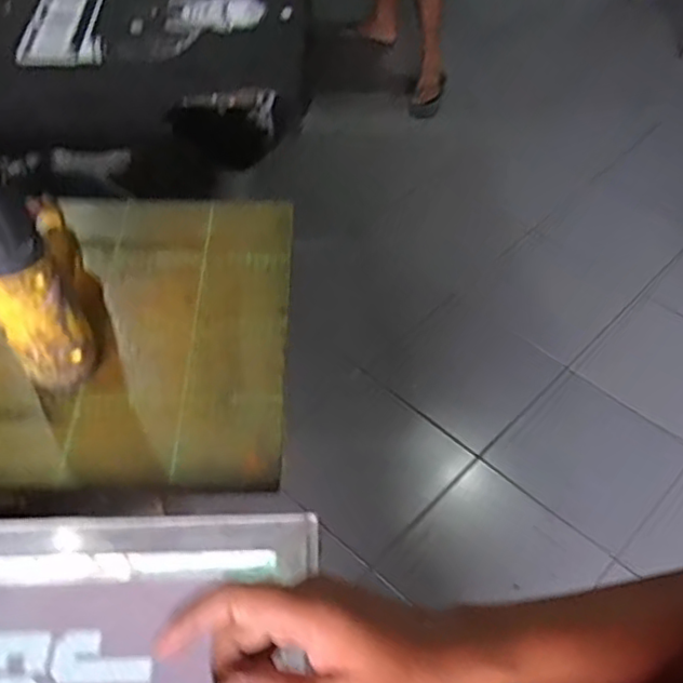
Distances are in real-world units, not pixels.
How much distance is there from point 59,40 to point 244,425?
755 millimetres

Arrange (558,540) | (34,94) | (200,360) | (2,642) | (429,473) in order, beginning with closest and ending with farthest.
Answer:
(2,642), (200,360), (34,94), (558,540), (429,473)

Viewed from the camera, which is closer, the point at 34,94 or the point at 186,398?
the point at 186,398

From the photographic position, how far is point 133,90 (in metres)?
1.141

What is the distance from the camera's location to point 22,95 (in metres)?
1.137

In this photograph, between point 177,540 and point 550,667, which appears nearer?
point 550,667

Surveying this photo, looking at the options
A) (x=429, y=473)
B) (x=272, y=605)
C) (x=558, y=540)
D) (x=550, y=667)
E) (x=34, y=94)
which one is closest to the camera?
(x=272, y=605)

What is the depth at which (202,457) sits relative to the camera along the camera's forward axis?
0.648 metres

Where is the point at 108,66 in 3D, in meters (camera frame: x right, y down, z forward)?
(-0.347, -0.403, 1.116)

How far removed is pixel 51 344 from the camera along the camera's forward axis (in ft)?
2.121

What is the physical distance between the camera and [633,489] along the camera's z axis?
67.27 inches

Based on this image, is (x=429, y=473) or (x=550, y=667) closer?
(x=550, y=667)

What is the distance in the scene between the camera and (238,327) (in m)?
0.749

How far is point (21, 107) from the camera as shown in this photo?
3.764 ft

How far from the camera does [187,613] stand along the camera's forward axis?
0.943 feet

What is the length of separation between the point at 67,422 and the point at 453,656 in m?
0.504

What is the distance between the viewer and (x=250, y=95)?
109.0 centimetres

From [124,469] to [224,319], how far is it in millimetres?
198

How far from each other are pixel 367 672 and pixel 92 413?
0.469 m

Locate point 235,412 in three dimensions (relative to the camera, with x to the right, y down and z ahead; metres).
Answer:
(-0.105, 0.074, 0.684)

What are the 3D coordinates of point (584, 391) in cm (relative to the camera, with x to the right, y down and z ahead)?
(65.4, 14.2, 180.5)

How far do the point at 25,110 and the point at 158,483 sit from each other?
777mm

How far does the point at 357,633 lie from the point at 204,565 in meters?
0.306
